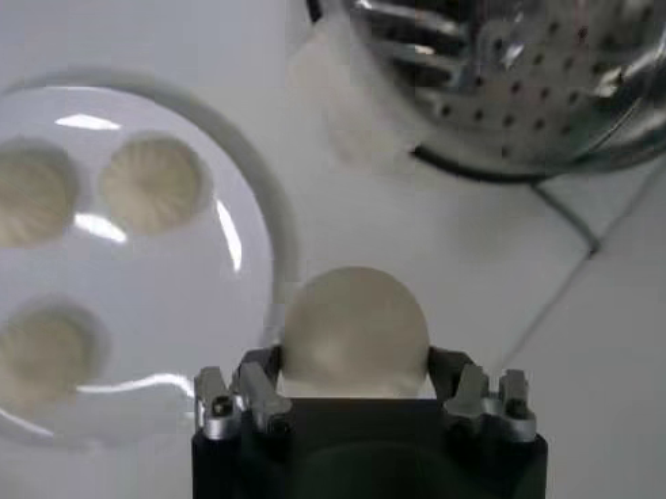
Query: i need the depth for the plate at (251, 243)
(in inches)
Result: 16 inches
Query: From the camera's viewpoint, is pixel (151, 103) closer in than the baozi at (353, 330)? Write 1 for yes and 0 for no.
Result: 0
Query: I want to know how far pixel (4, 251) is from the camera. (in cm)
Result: 39 centimetres
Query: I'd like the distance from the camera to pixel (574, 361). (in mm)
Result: 508 millimetres
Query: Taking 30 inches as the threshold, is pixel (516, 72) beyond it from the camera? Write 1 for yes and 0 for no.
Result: 0
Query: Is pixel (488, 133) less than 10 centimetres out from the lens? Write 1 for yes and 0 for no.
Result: 0
